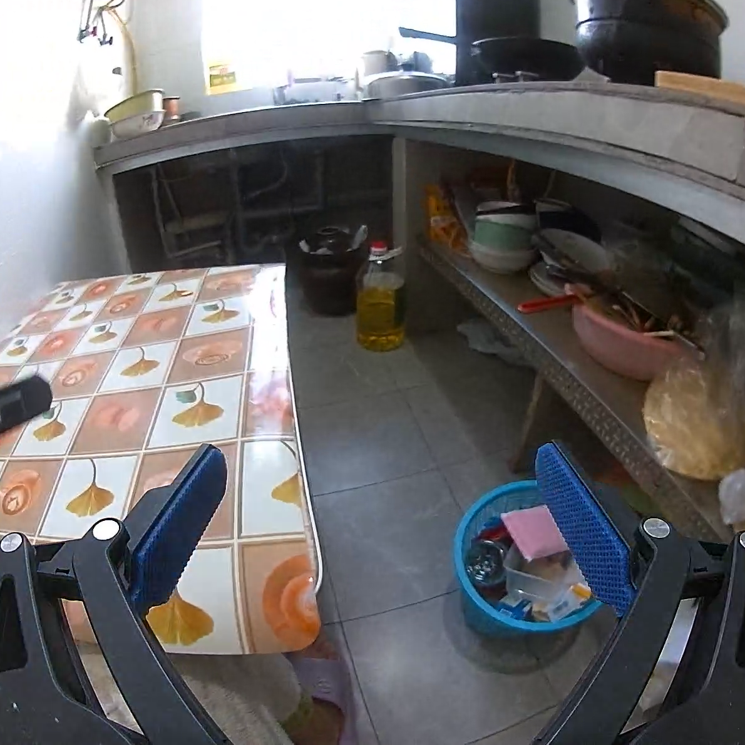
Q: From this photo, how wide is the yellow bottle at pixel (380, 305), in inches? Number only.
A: 6.0
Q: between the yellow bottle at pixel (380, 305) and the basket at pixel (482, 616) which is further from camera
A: yellow bottle
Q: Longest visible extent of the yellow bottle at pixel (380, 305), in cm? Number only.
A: 35.5
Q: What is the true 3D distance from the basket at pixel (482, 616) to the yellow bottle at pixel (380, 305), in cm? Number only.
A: 94.3
